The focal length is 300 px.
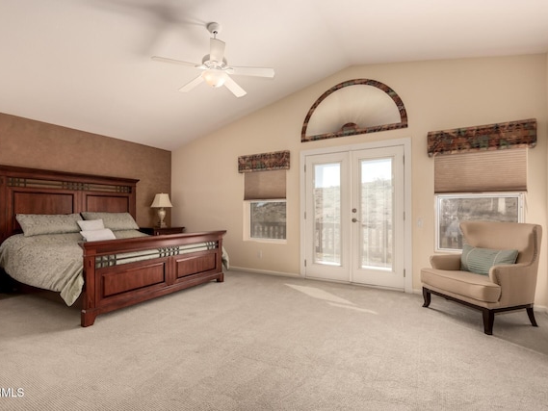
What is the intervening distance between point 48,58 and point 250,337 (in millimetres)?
3506

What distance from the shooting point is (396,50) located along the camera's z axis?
3845 millimetres

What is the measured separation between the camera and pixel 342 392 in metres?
1.80

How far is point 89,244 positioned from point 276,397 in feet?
7.02

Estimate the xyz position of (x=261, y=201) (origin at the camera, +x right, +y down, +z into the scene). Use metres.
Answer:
(-0.23, -0.07, 5.35)

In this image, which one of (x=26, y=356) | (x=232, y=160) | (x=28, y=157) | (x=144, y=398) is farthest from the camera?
(x=232, y=160)

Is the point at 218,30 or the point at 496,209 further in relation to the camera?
the point at 496,209

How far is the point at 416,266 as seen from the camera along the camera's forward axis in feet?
13.2

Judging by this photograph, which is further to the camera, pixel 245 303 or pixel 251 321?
pixel 245 303

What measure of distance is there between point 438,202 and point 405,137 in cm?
96

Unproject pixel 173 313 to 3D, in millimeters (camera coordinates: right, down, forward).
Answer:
(-1050, 1128, 3108)

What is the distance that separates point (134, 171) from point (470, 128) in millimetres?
5322

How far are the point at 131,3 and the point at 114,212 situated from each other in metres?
3.53

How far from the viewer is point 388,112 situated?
4273 mm

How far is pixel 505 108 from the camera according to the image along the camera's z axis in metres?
3.58

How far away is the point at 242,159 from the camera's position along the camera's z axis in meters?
5.34

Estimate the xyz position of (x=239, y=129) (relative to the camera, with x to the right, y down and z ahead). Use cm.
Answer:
(-64, -139, 547)

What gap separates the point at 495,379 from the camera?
1.97 meters

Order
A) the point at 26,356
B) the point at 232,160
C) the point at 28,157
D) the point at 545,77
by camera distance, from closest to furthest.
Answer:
the point at 26,356 < the point at 545,77 < the point at 28,157 < the point at 232,160

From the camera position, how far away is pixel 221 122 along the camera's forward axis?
5.48 m

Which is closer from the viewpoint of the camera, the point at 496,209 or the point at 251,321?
the point at 251,321

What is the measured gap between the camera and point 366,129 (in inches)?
172

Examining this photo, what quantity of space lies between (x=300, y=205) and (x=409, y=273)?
6.06ft
